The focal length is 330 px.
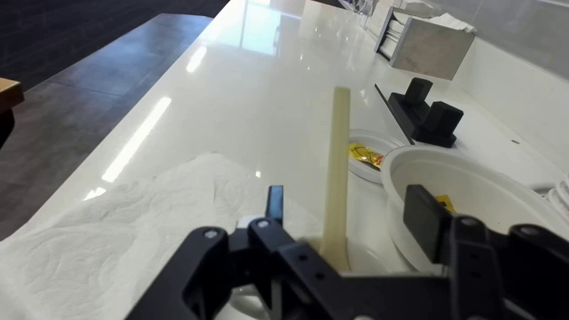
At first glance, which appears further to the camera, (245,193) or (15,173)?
(15,173)

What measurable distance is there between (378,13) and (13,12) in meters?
1.946

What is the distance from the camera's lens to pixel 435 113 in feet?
1.363

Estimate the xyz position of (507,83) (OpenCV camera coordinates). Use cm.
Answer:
(41.6, -14.9, 61.6)

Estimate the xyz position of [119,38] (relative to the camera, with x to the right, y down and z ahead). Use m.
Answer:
(-1.229, -0.921, 2.407)

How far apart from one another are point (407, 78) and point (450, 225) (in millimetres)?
637

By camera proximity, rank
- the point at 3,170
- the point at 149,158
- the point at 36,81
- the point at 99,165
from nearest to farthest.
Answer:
1. the point at 99,165
2. the point at 149,158
3. the point at 3,170
4. the point at 36,81

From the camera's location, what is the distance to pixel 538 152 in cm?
52.2

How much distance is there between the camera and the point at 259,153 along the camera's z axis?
0.322 m

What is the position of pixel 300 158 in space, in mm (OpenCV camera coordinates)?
(14, -4, 332)

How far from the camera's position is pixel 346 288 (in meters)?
0.081

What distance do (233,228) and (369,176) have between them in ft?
0.518

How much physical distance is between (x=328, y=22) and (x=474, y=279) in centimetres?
101.2

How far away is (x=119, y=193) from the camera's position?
0.232 metres

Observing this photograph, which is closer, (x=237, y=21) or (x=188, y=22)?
(x=237, y=21)

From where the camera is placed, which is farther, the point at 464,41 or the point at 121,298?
the point at 464,41

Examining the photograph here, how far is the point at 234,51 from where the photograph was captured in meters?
0.559

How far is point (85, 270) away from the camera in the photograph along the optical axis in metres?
0.181

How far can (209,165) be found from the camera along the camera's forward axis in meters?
0.284

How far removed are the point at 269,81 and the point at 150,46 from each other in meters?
2.374

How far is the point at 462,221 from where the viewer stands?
0.122 meters

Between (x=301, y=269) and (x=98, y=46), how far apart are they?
2.527 metres

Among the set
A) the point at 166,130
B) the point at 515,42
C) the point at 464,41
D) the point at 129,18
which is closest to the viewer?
the point at 166,130
